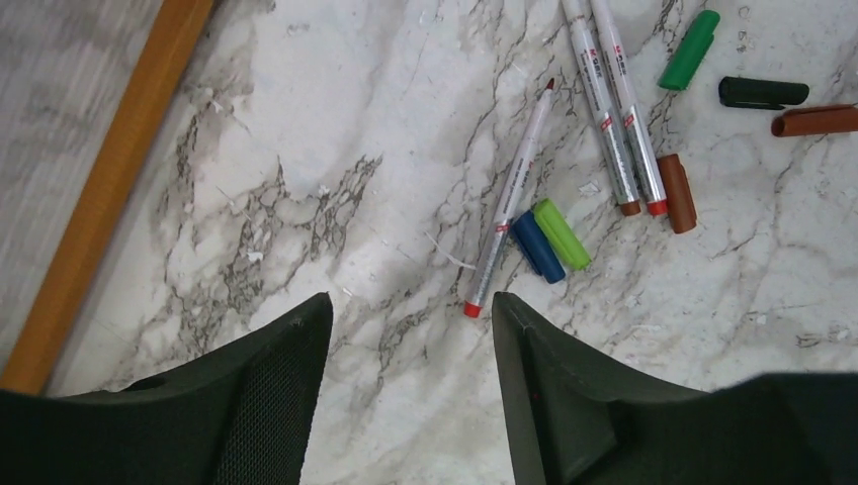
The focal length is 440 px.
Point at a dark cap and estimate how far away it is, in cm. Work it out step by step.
Position in the image: (743, 93)
Endpoints: (719, 90), (805, 99)
Size in pixels = sqrt((805 - 719)**2 + (99 - 90)**2) = 86 px
True size ~ 4.3 cm
Distance from the camera = focal length * true size / size in pixels = 440 * 4.3 / 86 = 22.0 cm
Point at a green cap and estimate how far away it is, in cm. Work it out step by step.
Position in the image: (567, 247)
Endpoints: (538, 203), (582, 268)
Size in pixels = sqrt((582 - 538)**2 + (268 - 203)**2) = 78 px
True size ~ 4.2 cm
Distance from the camera = focal length * true size / size in pixels = 440 * 4.2 / 78 = 23.7 cm
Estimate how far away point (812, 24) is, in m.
0.228
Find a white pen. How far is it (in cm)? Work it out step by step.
Position in the image: (522, 162)
Endpoints: (468, 315), (552, 79)
Size in pixels = sqrt((552 - 468)**2 + (315 - 79)**2) = 251 px
True size ~ 13.4 cm
Distance from the camera = focal length * true size / size in pixels = 440 * 13.4 / 251 = 23.5 cm
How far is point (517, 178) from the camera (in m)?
0.233
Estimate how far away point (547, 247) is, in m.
0.236
